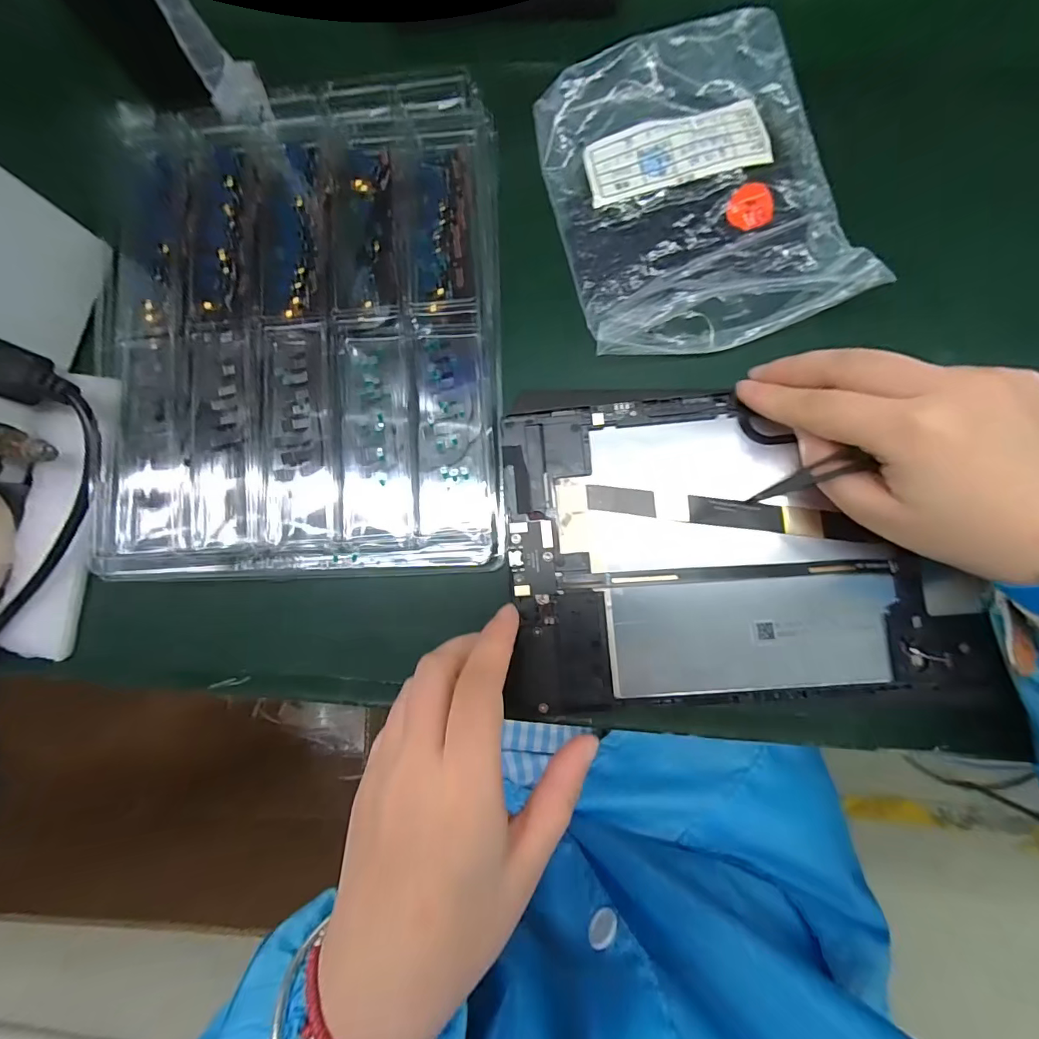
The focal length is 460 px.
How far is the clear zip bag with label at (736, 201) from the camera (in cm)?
24.6
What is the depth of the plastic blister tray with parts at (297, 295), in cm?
25.2
